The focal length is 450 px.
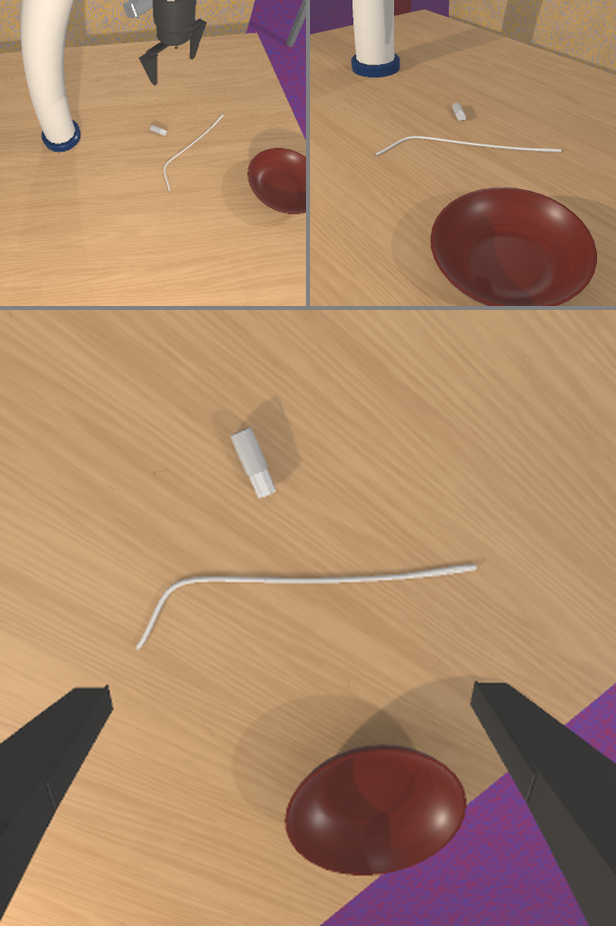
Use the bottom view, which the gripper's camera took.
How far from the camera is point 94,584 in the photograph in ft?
1.002

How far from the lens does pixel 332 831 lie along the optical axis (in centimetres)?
42.4

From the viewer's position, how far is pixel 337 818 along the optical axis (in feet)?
1.396

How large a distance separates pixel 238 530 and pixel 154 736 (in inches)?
7.55

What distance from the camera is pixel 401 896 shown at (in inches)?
77.00

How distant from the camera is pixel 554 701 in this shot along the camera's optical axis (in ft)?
1.254

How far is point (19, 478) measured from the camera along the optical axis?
0.269 m

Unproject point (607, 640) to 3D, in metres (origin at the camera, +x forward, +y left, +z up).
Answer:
(0.356, -0.237, -0.017)

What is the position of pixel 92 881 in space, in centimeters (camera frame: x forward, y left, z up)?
(45.6, 21.5, -26.2)

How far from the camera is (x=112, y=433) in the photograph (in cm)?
26.0

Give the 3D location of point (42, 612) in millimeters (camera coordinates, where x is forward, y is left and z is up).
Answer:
(313, 187, 5)

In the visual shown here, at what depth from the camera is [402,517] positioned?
29.7cm

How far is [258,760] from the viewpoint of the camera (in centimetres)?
39.3

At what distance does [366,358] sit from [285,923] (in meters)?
0.555
